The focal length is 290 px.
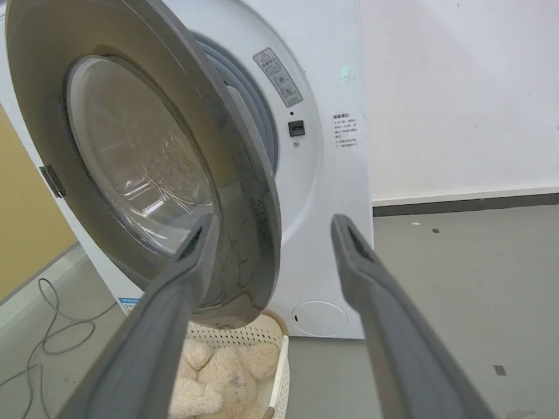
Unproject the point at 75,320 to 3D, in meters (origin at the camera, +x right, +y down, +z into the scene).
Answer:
(-0.644, 0.352, 0.860)

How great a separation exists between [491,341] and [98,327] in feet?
3.28

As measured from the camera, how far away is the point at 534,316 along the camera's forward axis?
0.60 metres

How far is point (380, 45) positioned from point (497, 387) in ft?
2.64

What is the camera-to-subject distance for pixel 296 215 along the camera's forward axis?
0.49 meters

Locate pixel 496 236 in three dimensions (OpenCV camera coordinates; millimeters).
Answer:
(628, 79, 830)

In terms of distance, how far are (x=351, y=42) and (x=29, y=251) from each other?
4.037ft

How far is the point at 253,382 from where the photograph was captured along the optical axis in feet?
1.70

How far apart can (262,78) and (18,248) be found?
3.595 ft

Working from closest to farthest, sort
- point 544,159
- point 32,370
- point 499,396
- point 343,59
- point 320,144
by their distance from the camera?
point 343,59, point 320,144, point 499,396, point 32,370, point 544,159

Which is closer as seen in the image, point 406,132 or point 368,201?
point 368,201

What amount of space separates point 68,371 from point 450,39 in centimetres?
130.3

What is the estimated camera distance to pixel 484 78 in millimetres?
750

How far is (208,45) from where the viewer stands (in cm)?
37.0

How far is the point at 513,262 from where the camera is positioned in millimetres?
734

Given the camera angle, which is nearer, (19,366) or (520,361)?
(520,361)

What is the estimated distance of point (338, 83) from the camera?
35.9cm

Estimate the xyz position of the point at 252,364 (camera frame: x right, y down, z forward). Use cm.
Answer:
(-5.2, 29.5, 53.6)

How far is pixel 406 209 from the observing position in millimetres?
975

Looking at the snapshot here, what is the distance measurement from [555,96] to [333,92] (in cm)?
77.7

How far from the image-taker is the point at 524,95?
75.3 centimetres

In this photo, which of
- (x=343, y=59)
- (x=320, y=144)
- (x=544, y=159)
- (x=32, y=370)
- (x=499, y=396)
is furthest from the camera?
(x=544, y=159)

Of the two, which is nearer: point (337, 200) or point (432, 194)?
point (337, 200)
